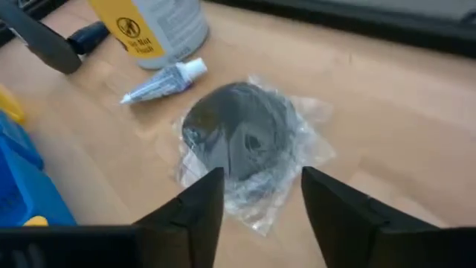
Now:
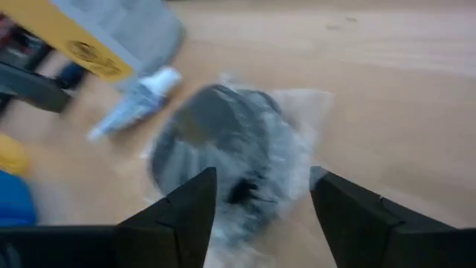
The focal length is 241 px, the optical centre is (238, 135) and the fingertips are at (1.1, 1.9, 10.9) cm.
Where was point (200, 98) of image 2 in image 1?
[228, 91]
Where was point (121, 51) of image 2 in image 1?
[161, 35]
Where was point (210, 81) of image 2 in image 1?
[232, 77]
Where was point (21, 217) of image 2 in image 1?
[28, 161]
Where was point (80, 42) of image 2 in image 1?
[131, 19]
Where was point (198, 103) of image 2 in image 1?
[227, 94]
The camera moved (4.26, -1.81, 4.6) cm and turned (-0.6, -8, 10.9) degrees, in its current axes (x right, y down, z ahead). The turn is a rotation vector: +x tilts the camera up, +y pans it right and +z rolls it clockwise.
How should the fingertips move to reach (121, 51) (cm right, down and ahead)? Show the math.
Match in image 1: (161, 35)
Lens distortion: small
Corrected for the turn = (161, 35) rotated by (0.6, 8, -10.9) degrees = (179, 49)
Disparity in x = 179 - 121 = 58 px
Pixels from centre = 179 - 238 = -59 px
Depth = (focal length * move right - pixels from centre * move ahead) / disparity = (241 * 4.26 - (-59) * 4.6) / 58 = (1026.66 - (-271.4)) / 58 = 1298.06 / 58 = 22.4 cm
Right of the camera ≈ -11.0 cm
Down from the camera ≈ -7.9 cm
From the fingertips = (right, down, depth) - fingertips = (-11.0, -7.9, 22.4) - (1.1, 1.9, 10.9) = (-12.1, -9.8, 11.5) cm
Is that point where the fingertips would close? no
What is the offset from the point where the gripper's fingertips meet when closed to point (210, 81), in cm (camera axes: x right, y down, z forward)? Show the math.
Match in image 1: (232, 77)
Lens distortion: small
Corrected for the turn = (232, 77) rotated by (0.6, 8, -10.9) degrees = (254, 73)
Disparity in x = 254 - 210 = 44 px
Pixels from centre = 254 - 238 = 16 px
Depth = (focal length * move right - pixels from centre * move ahead) / disparity = (241 * 4.26 - 16 * 4.6) / 44 = (1026.66 - 73.6) / 44 = 953.06 / 44 = 21.7 cm
Right of the camera = (x - centre x) * depth / focal length = (210 - 238) * 21.7 / 241 = -2.5 cm
Down from the camera = (y - centre y) * depth / focal length = (81 - 135) * 21.7 / 241 = -4.9 cm
From the fingertips = (right, down, depth) - fingertips = (-2.5, -4.9, 21.7) - (1.1, 1.9, 10.9) = (-3.6, -6.8, 10.8) cm
Is that point where the fingertips would close? no
